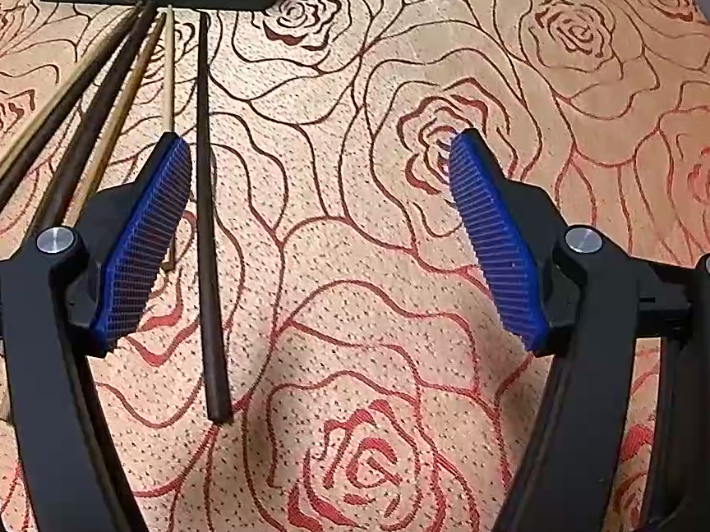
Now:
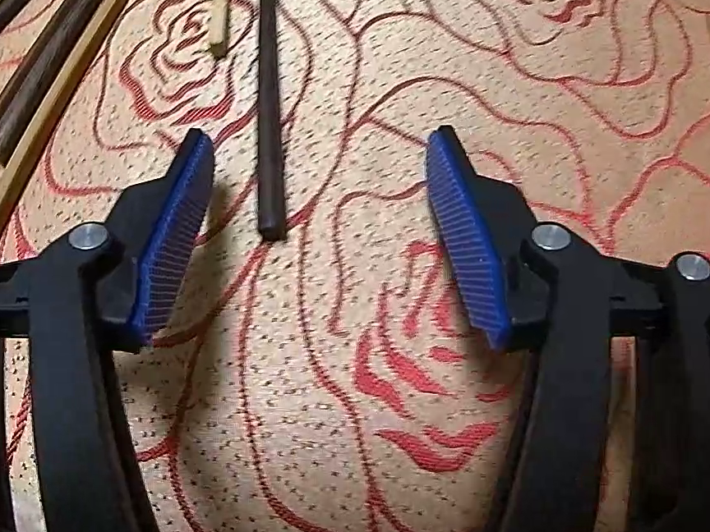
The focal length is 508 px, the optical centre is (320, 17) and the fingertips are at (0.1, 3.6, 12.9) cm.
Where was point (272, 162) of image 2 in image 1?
[216, 359]
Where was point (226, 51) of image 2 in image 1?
[174, 264]
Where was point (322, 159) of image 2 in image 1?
[255, 358]
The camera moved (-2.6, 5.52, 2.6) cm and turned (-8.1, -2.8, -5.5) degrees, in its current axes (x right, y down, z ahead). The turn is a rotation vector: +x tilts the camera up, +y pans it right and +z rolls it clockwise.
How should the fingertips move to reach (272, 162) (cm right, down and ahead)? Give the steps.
In image 1: (216, 359)
Lens distortion: too large to triangulate
Depth by eye ~ 13.3 cm
Right of the camera = (x - centre x) * depth / focal length = (272 - 320) * 13.3 / 508 = -1.3 cm
Down from the camera = (y - centre y) * depth / focal length = (162 - 17) * 13.3 / 508 = 3.8 cm
Offset = (right, down, depth) - fingertips = (-1.3, 3.8, 13.3) - (0.1, 3.6, 12.9) = (-1.4, 0.2, 0.4) cm
Between the fingers? yes
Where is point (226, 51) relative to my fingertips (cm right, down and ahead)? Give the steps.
In image 1: (174, 264)
Lens distortion: too large to triangulate
Depth by eye ~ 16.9 cm
Right of the camera = (x - centre x) * depth / focal length = (226 - 320) * 16.9 / 508 = -3.1 cm
Down from the camera = (y - centre y) * depth / focal length = (51 - 17) * 16.9 / 508 = 1.1 cm
Offset = (right, down, depth) - fingertips = (-3.1, 1.1, 16.9) - (0.1, 3.6, 12.9) = (-3.2, -2.5, 4.0) cm
Between the fingers? no
